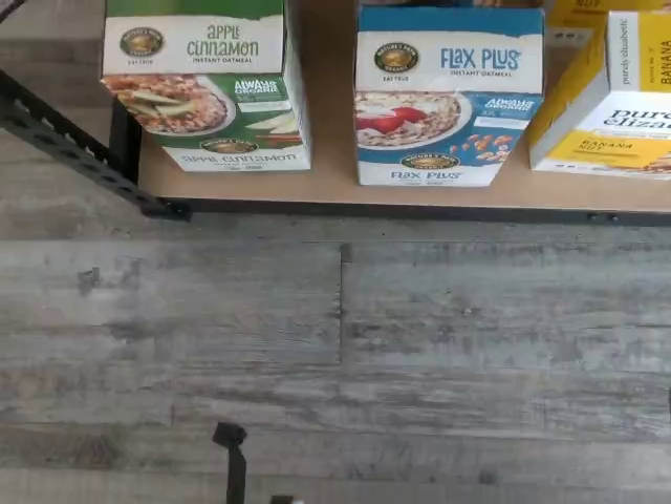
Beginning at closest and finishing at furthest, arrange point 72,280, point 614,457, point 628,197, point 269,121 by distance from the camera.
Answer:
1. point 269,121
2. point 628,197
3. point 614,457
4. point 72,280

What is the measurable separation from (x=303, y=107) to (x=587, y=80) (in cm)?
22.5

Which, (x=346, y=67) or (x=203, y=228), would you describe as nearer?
(x=346, y=67)

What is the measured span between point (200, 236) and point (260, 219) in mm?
69

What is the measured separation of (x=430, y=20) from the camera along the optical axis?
42.4 cm

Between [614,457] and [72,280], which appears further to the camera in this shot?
[72,280]

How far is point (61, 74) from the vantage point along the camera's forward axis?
735 millimetres

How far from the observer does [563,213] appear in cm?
63.0

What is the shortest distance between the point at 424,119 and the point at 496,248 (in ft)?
0.863

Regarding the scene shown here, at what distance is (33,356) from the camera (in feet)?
2.282

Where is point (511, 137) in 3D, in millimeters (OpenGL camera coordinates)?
(126, 95, -478)

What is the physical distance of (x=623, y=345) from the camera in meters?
0.661

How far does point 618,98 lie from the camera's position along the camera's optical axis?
424 millimetres

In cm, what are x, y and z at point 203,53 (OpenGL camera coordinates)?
(-9.5, 14.1, -42.8)

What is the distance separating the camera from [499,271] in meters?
0.677

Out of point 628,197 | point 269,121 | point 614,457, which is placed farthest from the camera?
point 614,457

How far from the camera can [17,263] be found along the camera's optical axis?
71.0 cm

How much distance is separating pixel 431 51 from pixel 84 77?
480 mm

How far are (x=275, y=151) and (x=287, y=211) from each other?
12.8cm

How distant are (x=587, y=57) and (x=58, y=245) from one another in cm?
56.9

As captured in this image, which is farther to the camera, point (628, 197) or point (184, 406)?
point (184, 406)

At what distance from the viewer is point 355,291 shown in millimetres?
683

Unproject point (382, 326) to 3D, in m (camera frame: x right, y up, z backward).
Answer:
(0.040, -0.067, -0.676)
